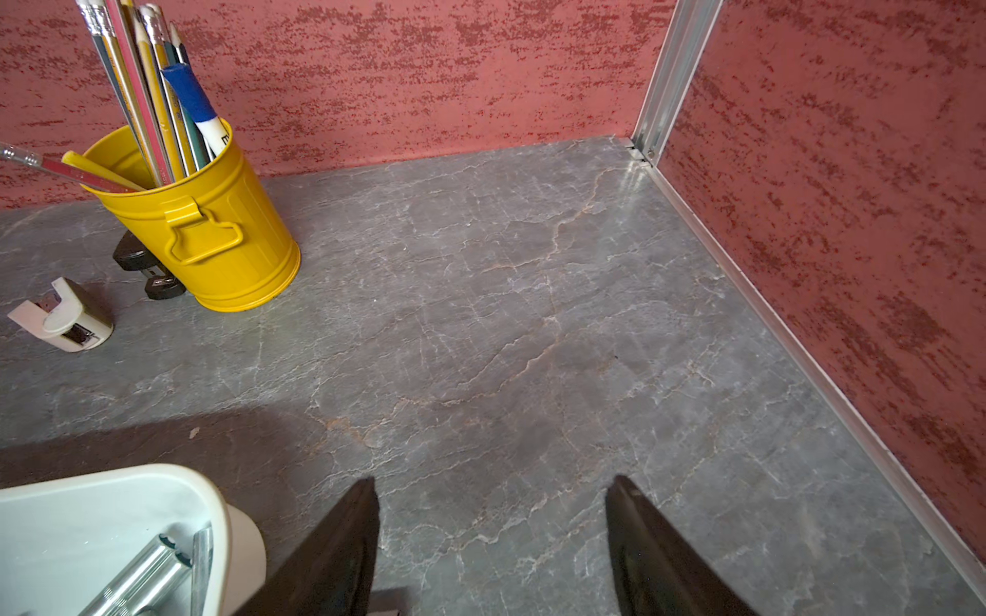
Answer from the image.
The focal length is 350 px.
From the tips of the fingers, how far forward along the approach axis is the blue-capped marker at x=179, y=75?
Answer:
Close to 20.0 cm.
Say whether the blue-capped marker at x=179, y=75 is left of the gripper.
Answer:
Yep.
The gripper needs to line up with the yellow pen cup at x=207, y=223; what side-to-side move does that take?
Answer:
Looks like 19.2 cm left.
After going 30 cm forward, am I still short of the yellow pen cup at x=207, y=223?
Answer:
Nope.
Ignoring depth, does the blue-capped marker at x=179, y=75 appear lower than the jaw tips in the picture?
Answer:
Nope.
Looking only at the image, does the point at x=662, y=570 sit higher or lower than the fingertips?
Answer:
In the image, the point at x=662, y=570 appears lower than the fingertips.
